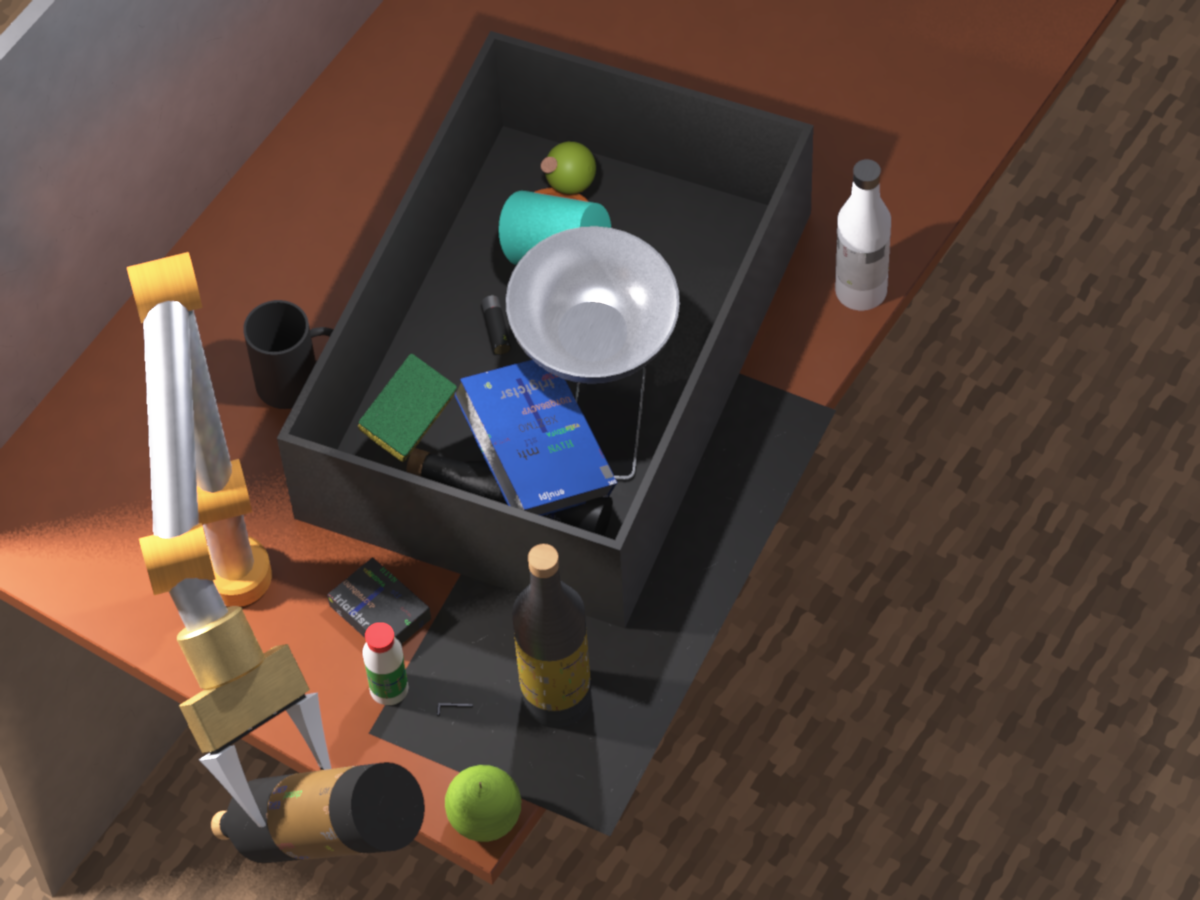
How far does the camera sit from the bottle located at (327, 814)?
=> 347 centimetres.
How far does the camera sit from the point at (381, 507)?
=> 384 centimetres.
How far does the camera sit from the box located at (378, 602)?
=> 385 centimetres.
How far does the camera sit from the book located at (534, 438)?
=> 385 centimetres.
